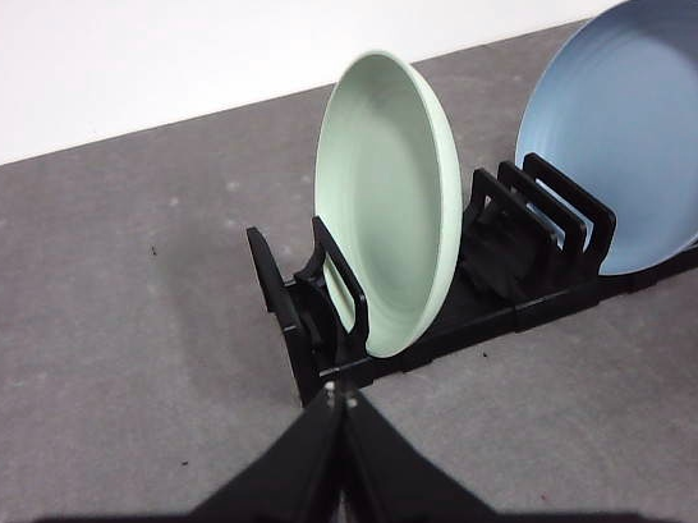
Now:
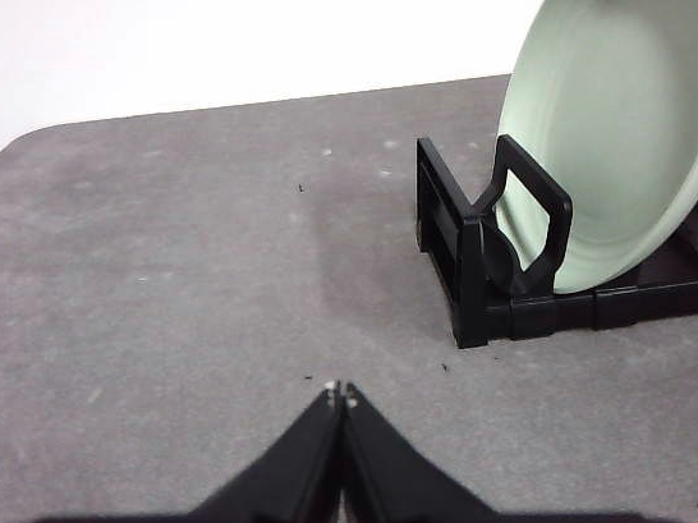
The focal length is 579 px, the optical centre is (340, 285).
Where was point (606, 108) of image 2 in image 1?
[387, 197]
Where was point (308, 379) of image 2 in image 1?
[185, 465]
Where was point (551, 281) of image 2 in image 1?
[364, 349]
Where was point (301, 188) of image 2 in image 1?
[154, 251]
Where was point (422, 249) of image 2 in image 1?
[269, 310]
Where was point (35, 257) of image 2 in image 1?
out of view
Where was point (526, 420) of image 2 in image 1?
hidden
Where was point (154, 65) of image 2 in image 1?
out of view
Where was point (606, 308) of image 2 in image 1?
[410, 354]
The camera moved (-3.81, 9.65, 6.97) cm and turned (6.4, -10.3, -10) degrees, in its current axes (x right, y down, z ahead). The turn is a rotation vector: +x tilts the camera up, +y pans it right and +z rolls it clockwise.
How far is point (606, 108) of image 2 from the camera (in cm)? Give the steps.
Match in image 1: (387, 197)
Lens distortion: small
Corrected for the turn = (387, 197) rotated by (-6.4, 10.3, 10) degrees = (503, 279)
Disparity in y = 279 − 108 = 171 px
Pixels from centre = 279 − 285 = -6 px
Depth = (focal length × move down − pixels from centre × move ahead) ÷ disparity = (579 × 9.65 − (-6) × 6.97) ÷ 171 = (5587.35 − (-41.82)) ÷ 171 = 5629.17 ÷ 171 = 32.9 cm
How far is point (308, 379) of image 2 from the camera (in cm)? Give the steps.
Match in image 1: (185, 465)
Lens distortion: small
Corrected for the turn = (185, 465) rotated by (-6.4, 10.3, 10) degrees = (254, 509)
Disparity in y = 509 − 379 = 130 px
Pixels from centre = 509 − 285 = 224 px
Depth = (focal length × move down − pixels from centre × move ahead) ÷ disparity = (579 × 9.65 − 224 × 6.97) ÷ 130 = (5587.35 − 1561.28) ÷ 130 = 4026.07 ÷ 130 = 31.0 cm
